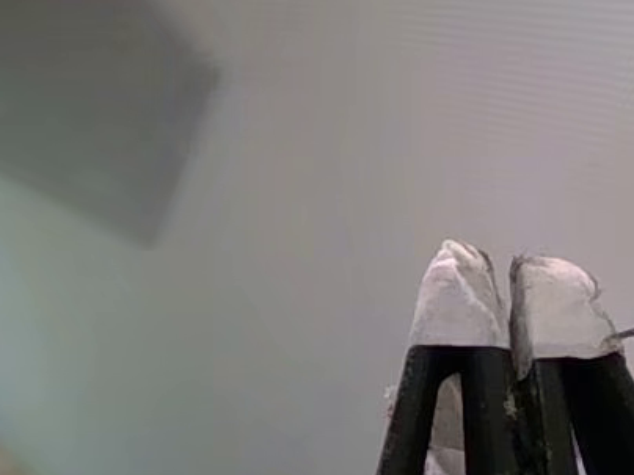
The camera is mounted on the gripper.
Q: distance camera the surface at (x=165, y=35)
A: about 31.1 centimeters
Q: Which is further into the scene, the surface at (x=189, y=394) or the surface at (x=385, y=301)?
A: the surface at (x=189, y=394)
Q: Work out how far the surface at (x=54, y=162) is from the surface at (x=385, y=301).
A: about 15.8 centimeters
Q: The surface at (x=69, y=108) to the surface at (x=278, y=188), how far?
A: about 10.1 centimeters
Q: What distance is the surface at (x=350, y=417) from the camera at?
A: about 33.7 centimeters
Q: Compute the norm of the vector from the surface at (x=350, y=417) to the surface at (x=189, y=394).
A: about 9.3 centimeters
